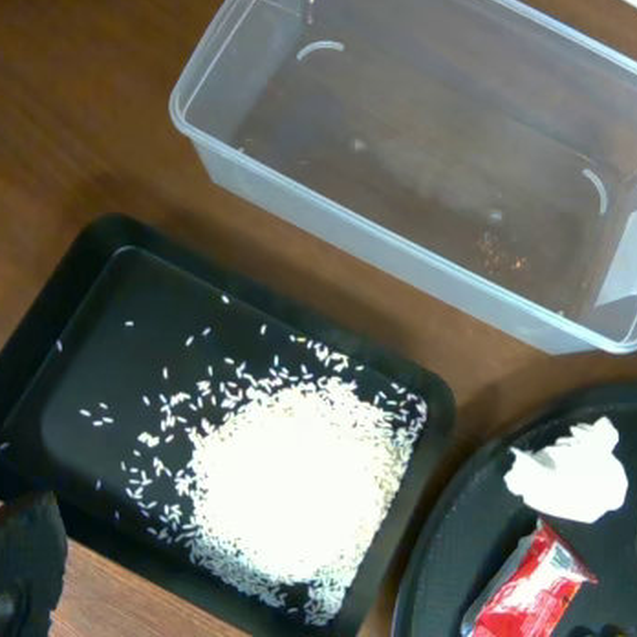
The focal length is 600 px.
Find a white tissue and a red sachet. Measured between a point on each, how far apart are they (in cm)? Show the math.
White tissue: at (568, 480), depth ≈ 37.9 cm
Red sachet: at (524, 601), depth ≈ 38.3 cm
Gap across the image ≈ 8.4 cm
Depth gap = 38.3 − 37.9 = 0.4 cm
Distance = √(gap across the image² + depth gap²) = √(8.4² + 0.4²) = 8.4 cm
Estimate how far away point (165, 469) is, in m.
0.392
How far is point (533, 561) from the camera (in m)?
0.384
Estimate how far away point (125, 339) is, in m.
0.407
